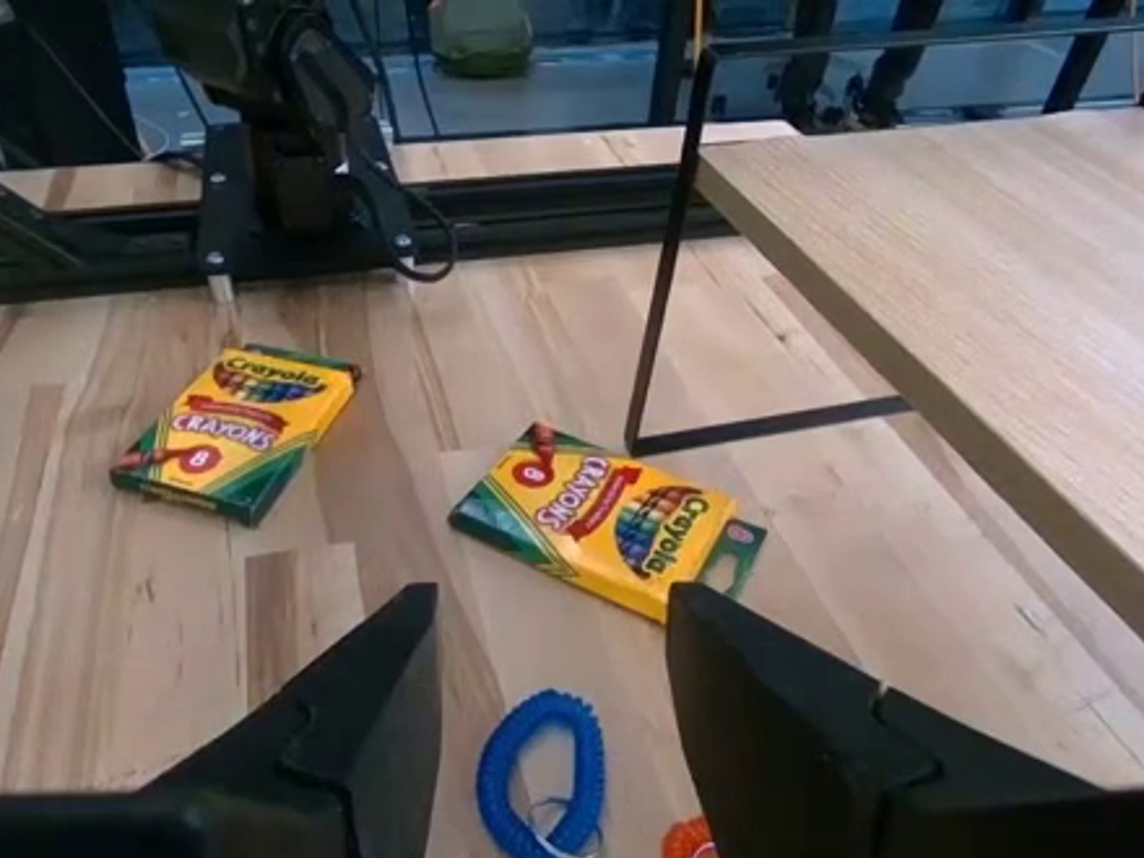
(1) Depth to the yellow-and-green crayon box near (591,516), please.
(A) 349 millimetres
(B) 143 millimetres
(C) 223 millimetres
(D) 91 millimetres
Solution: A
